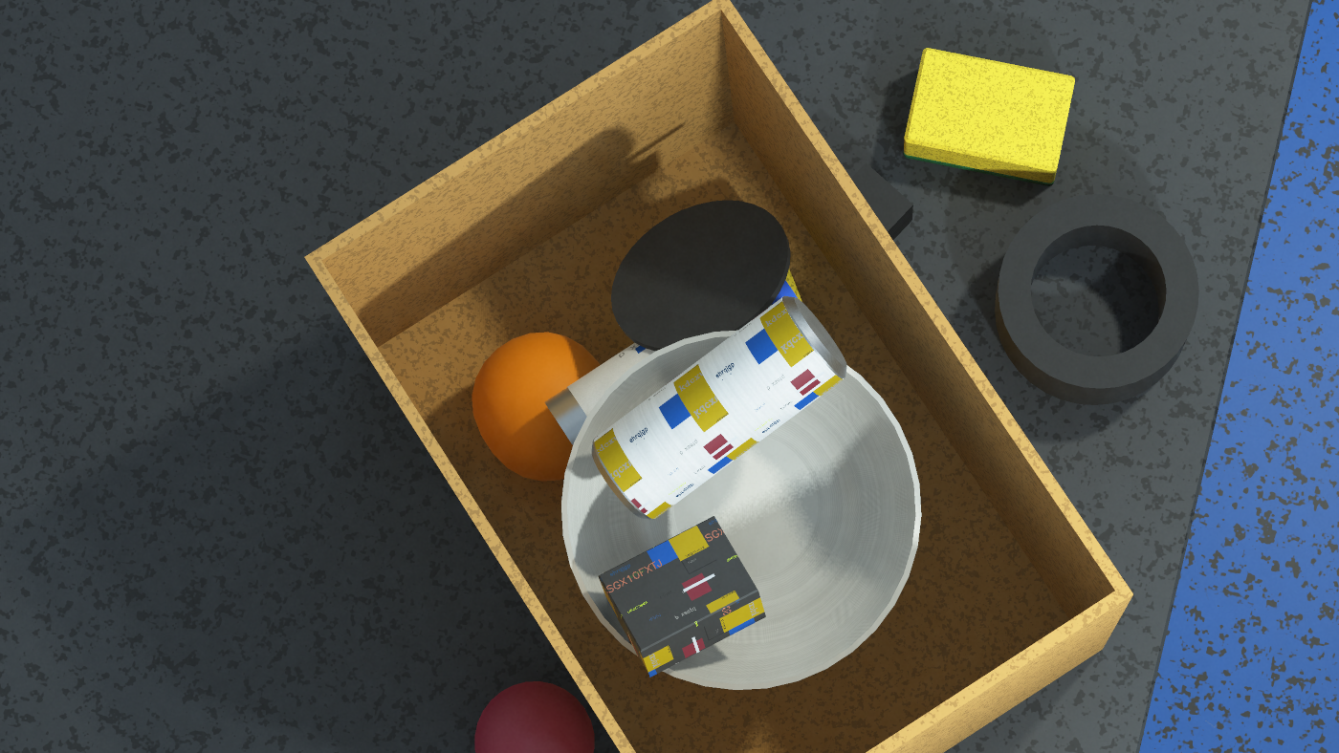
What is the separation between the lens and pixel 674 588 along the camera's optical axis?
5.983 feet

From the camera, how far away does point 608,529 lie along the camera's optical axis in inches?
74.16

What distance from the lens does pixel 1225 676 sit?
2801 mm

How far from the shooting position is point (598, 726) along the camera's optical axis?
1979 mm

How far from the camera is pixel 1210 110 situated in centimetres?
203.4

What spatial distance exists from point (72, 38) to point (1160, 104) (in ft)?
2.11

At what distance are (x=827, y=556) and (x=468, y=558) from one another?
228mm

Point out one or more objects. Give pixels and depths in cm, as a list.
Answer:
- coaster (700, 273): 190.9 cm
- box (682, 596): 182.1 cm

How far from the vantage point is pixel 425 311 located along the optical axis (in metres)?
2.02

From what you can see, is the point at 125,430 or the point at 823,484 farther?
the point at 125,430

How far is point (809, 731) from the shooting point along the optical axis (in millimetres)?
1969

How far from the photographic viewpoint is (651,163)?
79.51 inches

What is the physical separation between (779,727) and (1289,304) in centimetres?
102.8

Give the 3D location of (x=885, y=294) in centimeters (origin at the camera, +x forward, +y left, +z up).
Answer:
(189.2, -11.7, 4.4)

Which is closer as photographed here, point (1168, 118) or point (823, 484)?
point (823, 484)

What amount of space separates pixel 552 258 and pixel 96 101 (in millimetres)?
290

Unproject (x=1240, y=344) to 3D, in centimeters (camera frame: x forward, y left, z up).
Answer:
(285.5, -46.7, 2.6)
